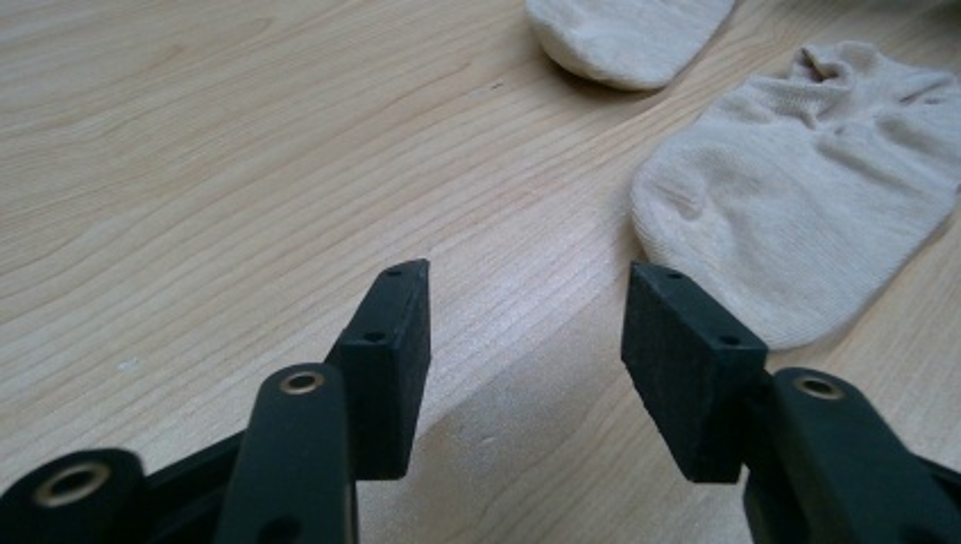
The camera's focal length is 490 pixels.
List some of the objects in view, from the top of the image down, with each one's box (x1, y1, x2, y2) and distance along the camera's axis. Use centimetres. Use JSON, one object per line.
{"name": "beige sock", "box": [526, 0, 734, 91], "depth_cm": 22.6}
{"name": "beige sock", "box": [632, 43, 961, 349], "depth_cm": 15.6}

